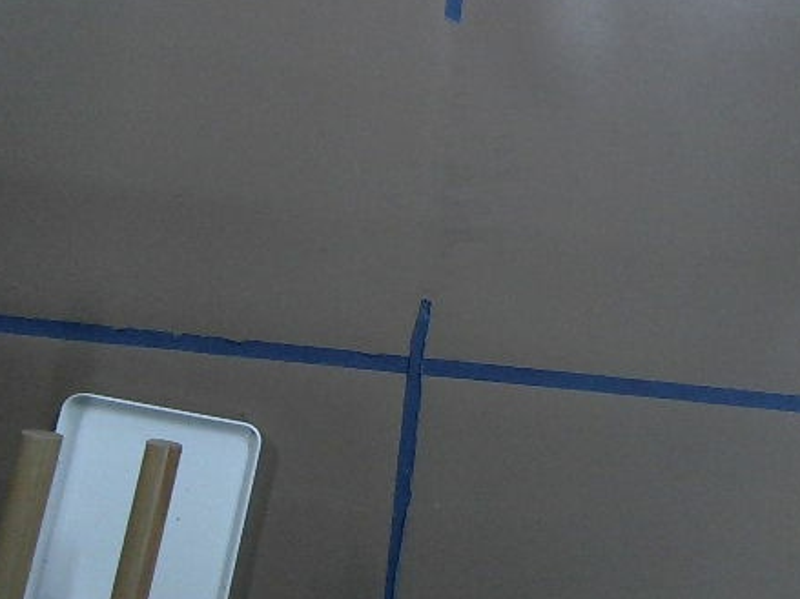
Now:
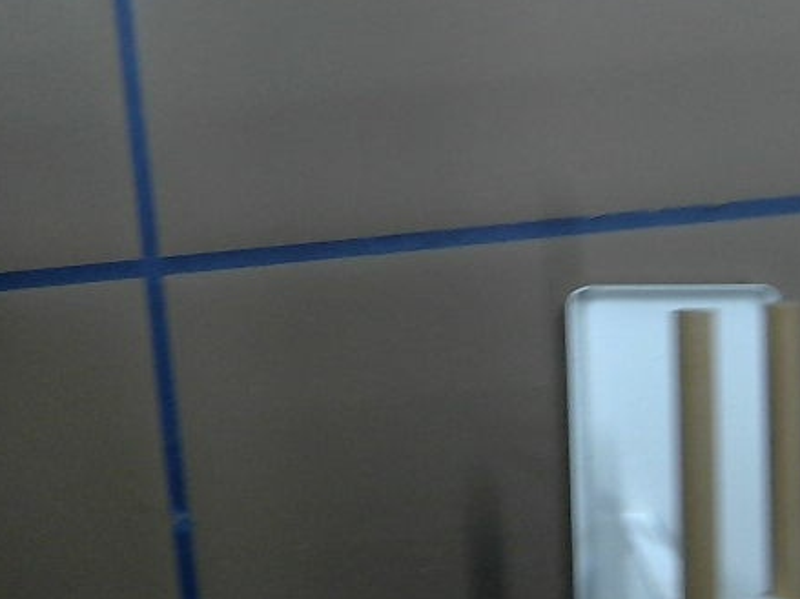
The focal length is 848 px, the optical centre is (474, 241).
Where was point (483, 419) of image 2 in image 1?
out of view
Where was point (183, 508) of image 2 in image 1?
out of view
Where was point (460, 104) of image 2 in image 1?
[14, 194]
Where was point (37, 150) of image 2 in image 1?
out of view
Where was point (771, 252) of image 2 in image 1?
[274, 394]
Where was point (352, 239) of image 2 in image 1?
out of view
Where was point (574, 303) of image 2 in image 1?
[71, 406]
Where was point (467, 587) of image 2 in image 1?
out of view
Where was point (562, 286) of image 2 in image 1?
[67, 388]
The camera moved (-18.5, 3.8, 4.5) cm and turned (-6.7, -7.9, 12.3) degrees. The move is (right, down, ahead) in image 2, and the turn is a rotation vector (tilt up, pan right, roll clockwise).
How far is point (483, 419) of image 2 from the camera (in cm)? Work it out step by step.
In image 1: out of view, so can't triangulate
Estimated depth ≈ 44.4 cm
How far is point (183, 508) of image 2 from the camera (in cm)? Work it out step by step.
In image 1: out of view, so can't triangulate
Estimated depth ≈ 44.9 cm
